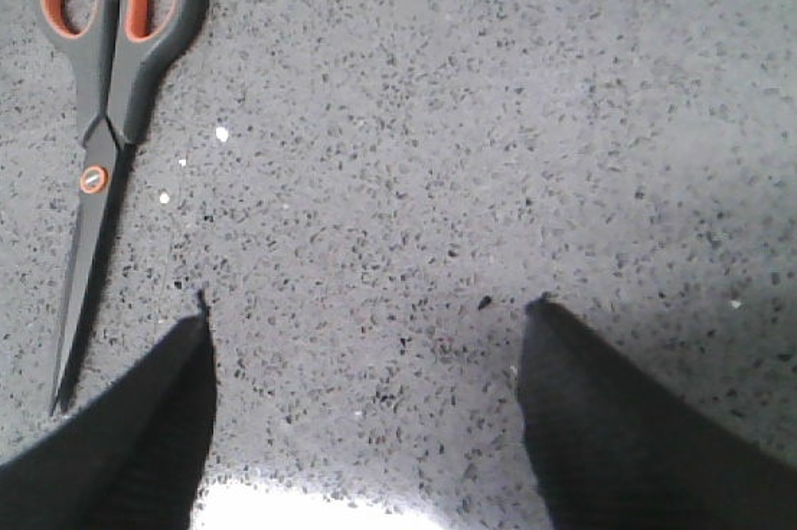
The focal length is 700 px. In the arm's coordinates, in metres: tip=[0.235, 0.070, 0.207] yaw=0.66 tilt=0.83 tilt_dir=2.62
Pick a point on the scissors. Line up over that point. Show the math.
Scissors: pixel (121, 58)
Spot straight below the gripper: (504, 398)
Error right in the picture ≈ -0.132 m
Error up in the picture ≈ 0.133 m
Picture right, in the arm's axes = (cos(yaw), sin(yaw)) = (cos(0.66), sin(0.66)) = (0.790, 0.613)
Picture up, in the arm's axes = (-sin(yaw), cos(yaw)) = (-0.613, 0.790)
Move = error right × picture right + error up × picture up = -0.132 × (0.790, 0.613) + 0.133 × (-0.613, 0.790) = (-0.186, 0.024) m
Goal = tip + move = (0.235, 0.070) + (-0.186, 0.024) = (0.049, 0.094) m
Length of the move = √((-0.186)² + 0.024²) = 0.188 m
Already lined up (within 0.02 m)? 0.188 ≥ 0.02, so no
